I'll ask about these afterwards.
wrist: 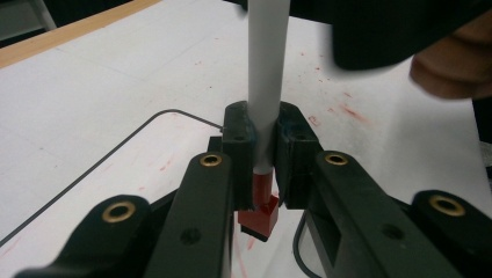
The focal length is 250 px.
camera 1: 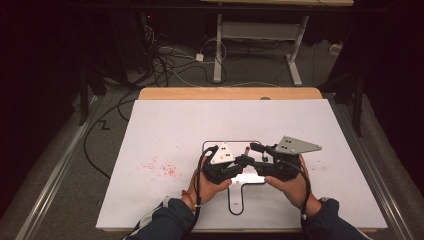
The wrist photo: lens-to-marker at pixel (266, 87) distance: 8.4cm.
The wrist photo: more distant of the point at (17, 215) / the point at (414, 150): The point at (414, 150).
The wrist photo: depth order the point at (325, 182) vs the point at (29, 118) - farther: The point at (29, 118).
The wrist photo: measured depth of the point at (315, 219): 7.9cm.
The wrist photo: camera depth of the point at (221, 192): 6.1cm.
